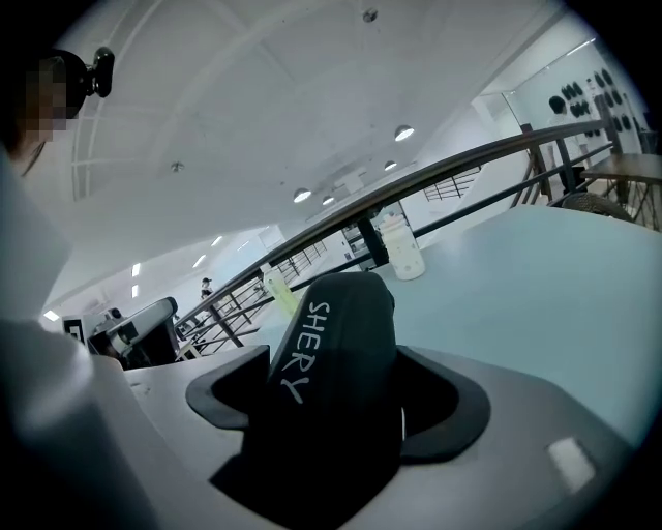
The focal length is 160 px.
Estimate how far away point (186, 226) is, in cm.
258.6
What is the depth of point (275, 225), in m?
5.869
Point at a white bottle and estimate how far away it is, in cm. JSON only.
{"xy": [398, 248], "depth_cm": 37.3}
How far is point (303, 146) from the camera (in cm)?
356.9
